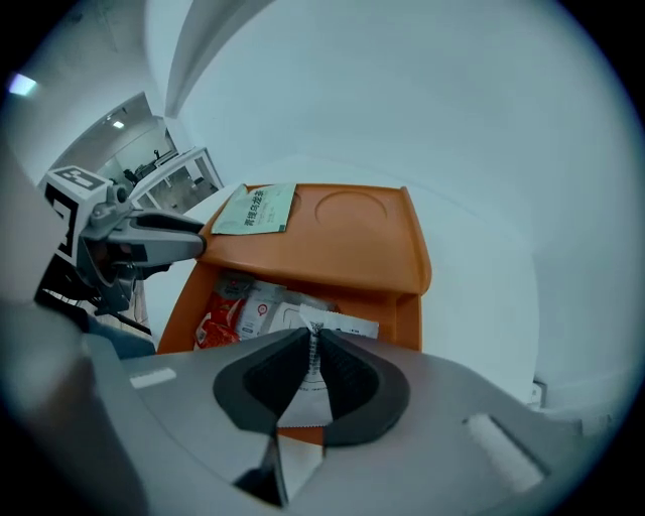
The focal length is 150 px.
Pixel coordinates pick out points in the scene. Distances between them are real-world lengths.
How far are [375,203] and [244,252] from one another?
0.525 ft

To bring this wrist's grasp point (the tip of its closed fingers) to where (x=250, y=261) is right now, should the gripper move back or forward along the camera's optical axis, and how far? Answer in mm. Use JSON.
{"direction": "forward", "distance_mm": 33}

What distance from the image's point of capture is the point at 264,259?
139 millimetres

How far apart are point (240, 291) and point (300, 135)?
55.3cm

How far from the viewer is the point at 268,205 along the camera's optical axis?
0.180 meters

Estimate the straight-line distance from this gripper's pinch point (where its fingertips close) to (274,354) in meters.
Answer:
0.039

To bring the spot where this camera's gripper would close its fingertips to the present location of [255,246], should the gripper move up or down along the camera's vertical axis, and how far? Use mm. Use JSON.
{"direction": "up", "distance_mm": 62}

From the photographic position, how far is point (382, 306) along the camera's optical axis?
0.163 metres

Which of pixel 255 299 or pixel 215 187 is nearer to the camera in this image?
pixel 255 299

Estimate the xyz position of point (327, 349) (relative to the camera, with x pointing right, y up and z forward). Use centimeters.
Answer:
(0.5, -6.4, 9.4)

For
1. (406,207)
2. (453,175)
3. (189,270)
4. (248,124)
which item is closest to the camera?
(406,207)

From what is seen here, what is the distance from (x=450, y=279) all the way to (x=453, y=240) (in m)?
0.088

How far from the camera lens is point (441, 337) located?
0.140 m

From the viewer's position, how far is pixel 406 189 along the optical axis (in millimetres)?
169

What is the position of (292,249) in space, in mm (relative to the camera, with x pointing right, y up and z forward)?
(-26, 5, 143)

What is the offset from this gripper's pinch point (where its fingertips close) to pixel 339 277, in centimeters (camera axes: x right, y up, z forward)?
(2.3, 3.4, 1.6)

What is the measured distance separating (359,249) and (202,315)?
207 millimetres

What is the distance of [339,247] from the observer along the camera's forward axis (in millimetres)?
140

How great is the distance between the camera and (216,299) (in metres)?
0.170

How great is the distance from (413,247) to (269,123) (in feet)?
2.389

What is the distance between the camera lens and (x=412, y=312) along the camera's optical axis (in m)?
0.116

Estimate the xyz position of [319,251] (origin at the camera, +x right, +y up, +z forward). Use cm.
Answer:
(0.0, 0.3, 13.9)

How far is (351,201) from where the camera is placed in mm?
182

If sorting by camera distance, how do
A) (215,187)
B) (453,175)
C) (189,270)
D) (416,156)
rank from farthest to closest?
1. (215,187)
2. (416,156)
3. (453,175)
4. (189,270)

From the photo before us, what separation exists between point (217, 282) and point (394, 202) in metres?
0.251

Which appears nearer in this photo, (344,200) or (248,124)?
(344,200)

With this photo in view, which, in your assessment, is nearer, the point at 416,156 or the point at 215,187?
the point at 416,156
